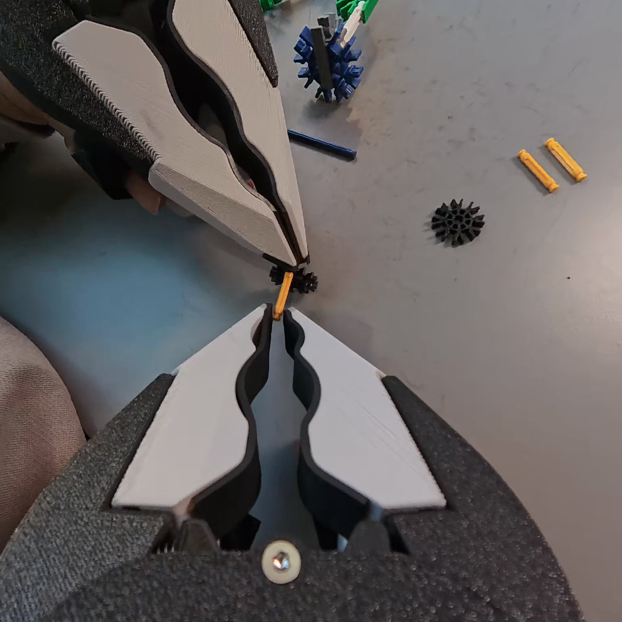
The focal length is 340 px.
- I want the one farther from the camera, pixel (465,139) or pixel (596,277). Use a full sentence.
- When pixel (465,139) and pixel (596,277) are compared by camera distance, the farther is pixel (465,139).
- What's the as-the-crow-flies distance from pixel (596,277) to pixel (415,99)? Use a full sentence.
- The Euclidean distance from pixel (596,277) to pixel (415,99) measures 13.0 cm.
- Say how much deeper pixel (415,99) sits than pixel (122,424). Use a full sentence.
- Pixel (415,99) is more remote from the camera than pixel (122,424) by 13.3 cm.
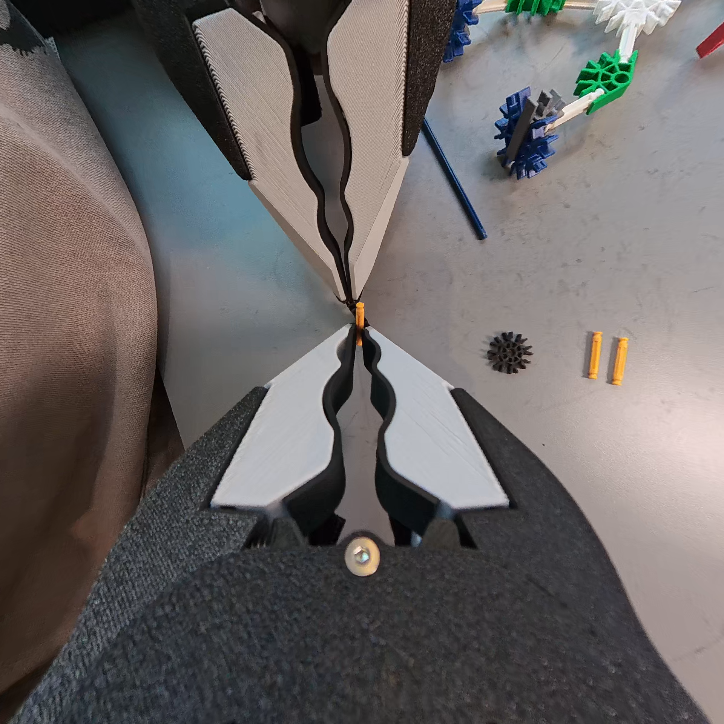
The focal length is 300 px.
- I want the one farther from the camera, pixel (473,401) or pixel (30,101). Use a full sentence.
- When pixel (473,401) and pixel (30,101) are compared by camera distance, the farther is pixel (30,101).
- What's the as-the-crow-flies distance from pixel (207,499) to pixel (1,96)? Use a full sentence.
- The Euclidean distance from pixel (207,499) to pixel (1,96) measures 20.6 cm.
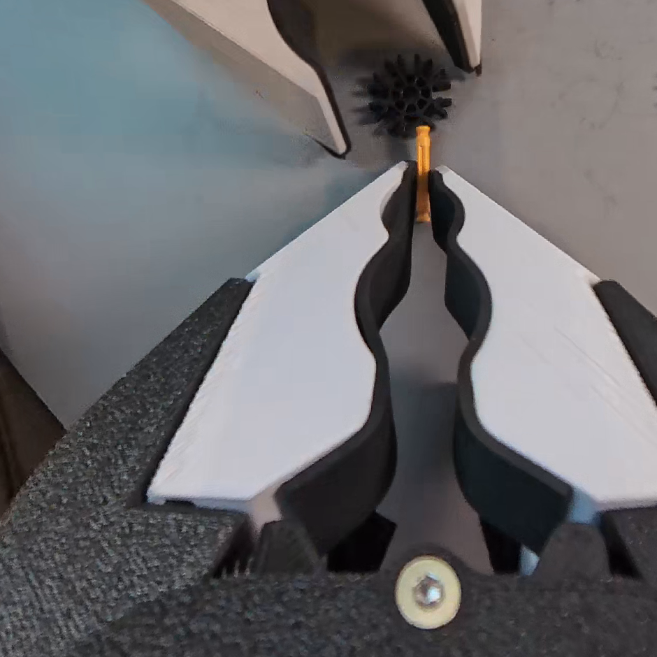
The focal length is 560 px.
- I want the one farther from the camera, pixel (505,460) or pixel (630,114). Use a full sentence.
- When pixel (505,460) and pixel (630,114) are compared by camera distance, the farther is pixel (630,114).
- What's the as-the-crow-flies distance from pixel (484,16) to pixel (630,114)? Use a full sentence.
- The Euclidean distance from pixel (484,16) to pixel (630,114) measures 4.9 cm.
